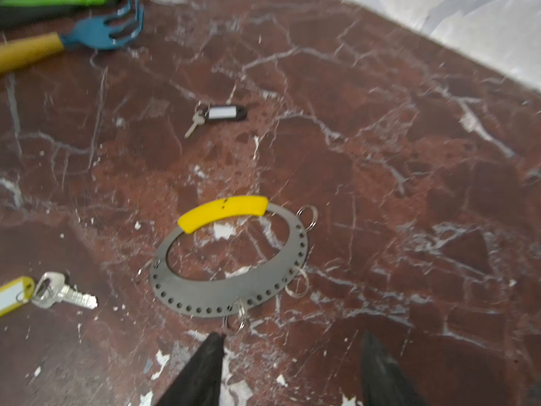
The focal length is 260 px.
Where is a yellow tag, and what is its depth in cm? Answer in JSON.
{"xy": [1, 301], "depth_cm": 20.3}
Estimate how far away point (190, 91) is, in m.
0.307
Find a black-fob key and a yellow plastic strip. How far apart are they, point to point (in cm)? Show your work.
Black-fob key: pixel (222, 111), depth ≈ 29.0 cm
Yellow plastic strip: pixel (242, 205), depth ≈ 23.9 cm
Gap in the image plane ≈ 10.2 cm
Depth gap = 29.0 - 23.9 = 5.1 cm
Straight-line distance = √(gap in the image plane² + depth gap²) = √(10.2² + 5.1²) = 11.4 cm
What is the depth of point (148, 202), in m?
0.245
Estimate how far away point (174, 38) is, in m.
0.348
